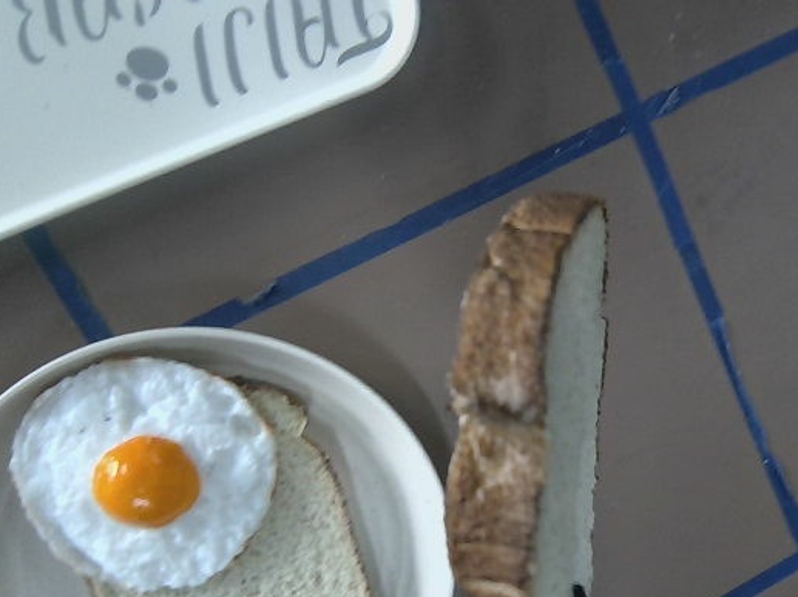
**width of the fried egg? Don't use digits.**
Nine centimetres.

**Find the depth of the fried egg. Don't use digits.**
Twenty-six centimetres.

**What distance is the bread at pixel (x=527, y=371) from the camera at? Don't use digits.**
Thirteen centimetres.

